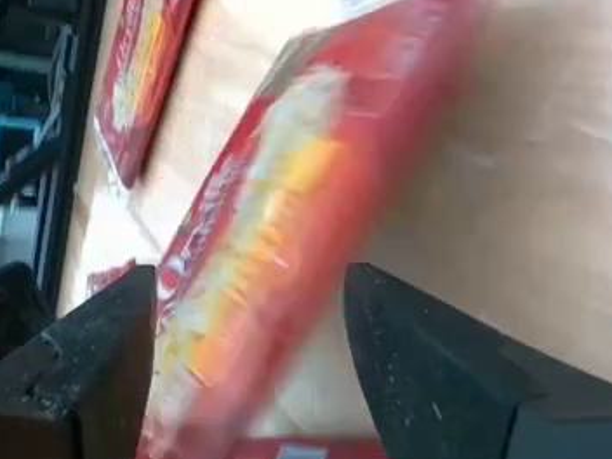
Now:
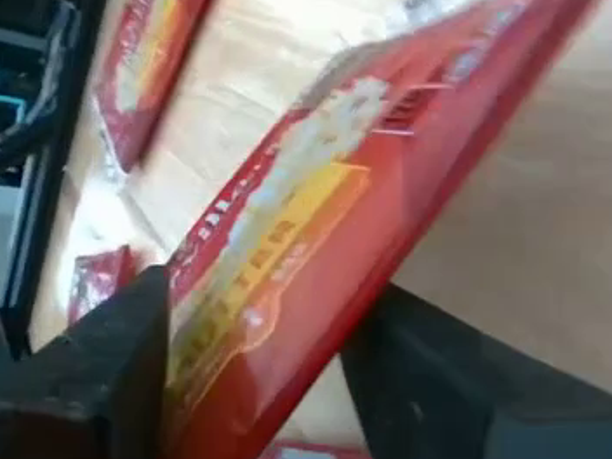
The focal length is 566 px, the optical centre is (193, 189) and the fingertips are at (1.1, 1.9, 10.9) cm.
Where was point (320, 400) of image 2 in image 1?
[311, 392]
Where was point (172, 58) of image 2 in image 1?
[162, 75]
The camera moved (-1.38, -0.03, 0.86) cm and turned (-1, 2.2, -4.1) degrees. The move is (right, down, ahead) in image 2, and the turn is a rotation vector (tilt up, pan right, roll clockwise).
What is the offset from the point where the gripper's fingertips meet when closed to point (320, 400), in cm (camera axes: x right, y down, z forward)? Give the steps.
In image 1: (311, 392)
Lens distortion: small
Without the rotation = (311, 392) rotated by (1, -2.2, 4.1) degrees = (274, 387)
Shift in x = 274 - 320 = -46 px
Pixels from centre = 274 - 193 = 81 px
Depth = (focal length * move right - pixels from centre * move ahead) / shift = (566 * (-1.38) - 81 * 0.86) / (-46) = (-781.08 - 69.66) / (-46) = -850.74 / (-46) = 18.5 cm
Right of the camera = (x - centre x) * depth / focal length = (320 - 193) * 18.5 / 566 = 4.2 cm
Down from the camera = (y - centre y) * depth / focal length = (400 - 189) * 18.5 / 566 = 6.9 cm
Offset = (right, down, depth) - fingertips = (4.2, 6.9, 18.5) - (1.1, 1.9, 10.9) = (3.1, 5.0, 7.6) cm
Between the fingers? no
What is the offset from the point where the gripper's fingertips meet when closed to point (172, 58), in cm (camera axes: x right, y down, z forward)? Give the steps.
In image 1: (162, 75)
Lens distortion: small
Without the rotation = (162, 75) rotated by (1, -2.2, 4.1) degrees = (149, 62)
Shift in x = 149 - 172 = -23 px
Pixels from centre = 149 - 193 = -44 px
Depth = (focal length * move right - pixels from centre * move ahead) / shift = (566 * (-1.38) - (-44) * 0.86) / (-23) = (-781.08 - (-37.84)) / (-23) = -743.24 / (-23) = 32.3 cm
Right of the camera = (x - centre x) * depth / focal length = (172 - 193) * 32.3 / 566 = -1.2 cm
Down from the camera = (y - centre y) * depth / focal length = (58 - 189) * 32.3 / 566 = -7.5 cm
Offset = (right, down, depth) - fingertips = (-1.2, -7.5, 32.3) - (1.1, 1.9, 10.9) = (-2.3, -9.4, 21.4) cm
Between the fingers? no
